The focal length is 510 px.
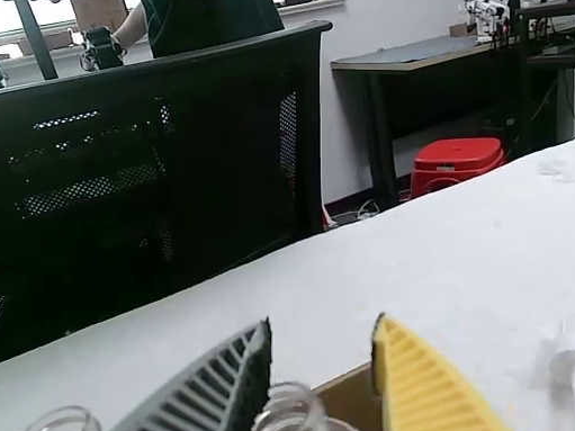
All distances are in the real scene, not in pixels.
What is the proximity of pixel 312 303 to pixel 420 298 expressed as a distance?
81mm

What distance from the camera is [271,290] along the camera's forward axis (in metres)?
0.416

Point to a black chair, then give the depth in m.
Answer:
(132, 173), 0.518 m

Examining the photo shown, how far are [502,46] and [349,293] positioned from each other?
191.5 centimetres

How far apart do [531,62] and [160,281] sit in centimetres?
172.9

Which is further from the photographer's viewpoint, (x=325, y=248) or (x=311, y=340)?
(x=325, y=248)

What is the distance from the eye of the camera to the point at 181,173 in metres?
0.546

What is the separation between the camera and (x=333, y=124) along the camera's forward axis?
2.347 metres

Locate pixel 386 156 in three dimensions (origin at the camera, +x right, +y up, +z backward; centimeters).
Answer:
(44.4, 26.2, -226.5)

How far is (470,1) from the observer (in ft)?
6.702

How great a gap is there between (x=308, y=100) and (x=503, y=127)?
2.027 m

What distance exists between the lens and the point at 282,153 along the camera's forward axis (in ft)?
2.008

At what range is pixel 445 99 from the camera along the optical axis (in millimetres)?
2371

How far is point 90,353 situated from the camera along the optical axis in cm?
38.7

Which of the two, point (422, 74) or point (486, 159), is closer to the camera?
point (486, 159)

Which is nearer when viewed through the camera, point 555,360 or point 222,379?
point 222,379

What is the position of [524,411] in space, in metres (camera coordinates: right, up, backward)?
(0.119, -0.098, -0.248)

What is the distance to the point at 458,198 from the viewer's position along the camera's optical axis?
1.676ft
